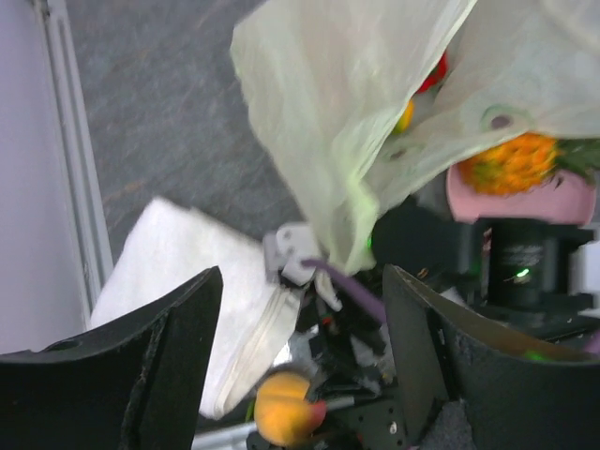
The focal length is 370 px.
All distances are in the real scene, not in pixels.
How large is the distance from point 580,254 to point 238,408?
428 millimetres

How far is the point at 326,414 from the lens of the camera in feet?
1.467

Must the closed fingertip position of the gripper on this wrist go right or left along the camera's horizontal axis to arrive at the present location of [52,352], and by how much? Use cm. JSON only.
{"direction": "left", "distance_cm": 4.3}

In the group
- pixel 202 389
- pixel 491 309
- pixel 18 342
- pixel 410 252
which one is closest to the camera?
pixel 202 389

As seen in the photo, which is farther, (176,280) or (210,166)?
(210,166)

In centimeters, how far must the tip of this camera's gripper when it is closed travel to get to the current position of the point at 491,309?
19.8

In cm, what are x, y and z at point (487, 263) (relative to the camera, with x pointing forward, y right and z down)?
(29.0, 14.5, 3.0)

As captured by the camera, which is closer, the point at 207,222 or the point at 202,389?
the point at 202,389

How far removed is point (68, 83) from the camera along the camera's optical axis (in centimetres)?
55.9

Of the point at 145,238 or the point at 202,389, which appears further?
the point at 145,238

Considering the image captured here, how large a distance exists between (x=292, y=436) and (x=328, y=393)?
10.6cm

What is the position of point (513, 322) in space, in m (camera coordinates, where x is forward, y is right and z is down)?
(0.269, 0.153, 0.071)

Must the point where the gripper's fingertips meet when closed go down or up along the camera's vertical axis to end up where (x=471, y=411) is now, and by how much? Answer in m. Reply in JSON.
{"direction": "down", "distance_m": 0.017}

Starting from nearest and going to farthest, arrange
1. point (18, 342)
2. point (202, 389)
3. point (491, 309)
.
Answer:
point (202, 389), point (491, 309), point (18, 342)

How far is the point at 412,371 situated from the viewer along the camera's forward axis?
0.349 feet

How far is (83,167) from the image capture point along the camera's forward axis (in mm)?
533

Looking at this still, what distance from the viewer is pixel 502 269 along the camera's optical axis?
0.279 m

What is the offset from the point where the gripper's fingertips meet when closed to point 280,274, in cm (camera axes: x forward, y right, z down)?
(14.1, -1.8, 1.9)

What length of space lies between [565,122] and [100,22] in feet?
2.146

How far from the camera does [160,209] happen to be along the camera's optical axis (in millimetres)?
469

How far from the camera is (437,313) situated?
0.299ft

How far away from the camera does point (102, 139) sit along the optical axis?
0.538 meters

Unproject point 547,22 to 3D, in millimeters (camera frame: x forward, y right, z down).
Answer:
(398, 264, -223)

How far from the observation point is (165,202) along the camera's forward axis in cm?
47.9

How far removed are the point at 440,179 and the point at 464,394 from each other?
48.9cm

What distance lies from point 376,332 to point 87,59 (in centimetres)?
57.7

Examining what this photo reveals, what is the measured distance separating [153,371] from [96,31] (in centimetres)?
65.5
